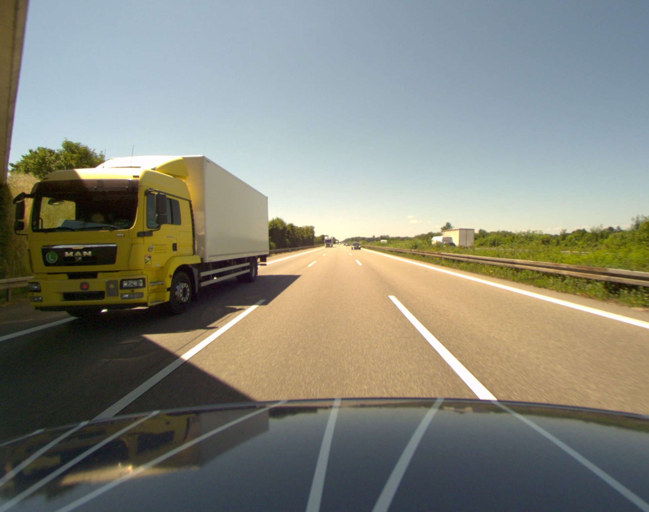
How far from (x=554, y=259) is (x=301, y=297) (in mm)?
9525

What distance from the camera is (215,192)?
9.00 m

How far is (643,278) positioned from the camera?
6007mm

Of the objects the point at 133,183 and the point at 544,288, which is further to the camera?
the point at 544,288

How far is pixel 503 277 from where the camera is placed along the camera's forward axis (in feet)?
36.6

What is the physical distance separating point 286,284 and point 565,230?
51249 millimetres

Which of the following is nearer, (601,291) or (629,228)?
(601,291)

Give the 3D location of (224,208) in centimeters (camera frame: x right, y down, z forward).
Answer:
(-314, -152, 960)

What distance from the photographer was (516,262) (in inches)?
423

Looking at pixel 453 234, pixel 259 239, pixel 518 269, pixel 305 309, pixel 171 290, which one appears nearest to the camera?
pixel 171 290

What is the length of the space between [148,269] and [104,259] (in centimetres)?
74

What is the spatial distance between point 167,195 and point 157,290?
2.12m

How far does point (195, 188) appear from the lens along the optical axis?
828 cm

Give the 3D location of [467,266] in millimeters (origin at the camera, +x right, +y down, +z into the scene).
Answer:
(7373, 515, 15254)

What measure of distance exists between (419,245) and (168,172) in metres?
23.1

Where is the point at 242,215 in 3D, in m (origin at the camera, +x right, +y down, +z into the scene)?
(-3.03, -1.51, 11.31)

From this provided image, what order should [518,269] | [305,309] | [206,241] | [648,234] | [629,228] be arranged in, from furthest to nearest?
[629,228]
[648,234]
[518,269]
[206,241]
[305,309]

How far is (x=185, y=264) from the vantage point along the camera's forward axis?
7.27 metres

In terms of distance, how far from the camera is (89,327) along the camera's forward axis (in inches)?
267

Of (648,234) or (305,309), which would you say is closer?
(305,309)

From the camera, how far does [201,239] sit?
8332mm

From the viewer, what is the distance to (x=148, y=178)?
264 inches

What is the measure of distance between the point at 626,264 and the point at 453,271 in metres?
7.29
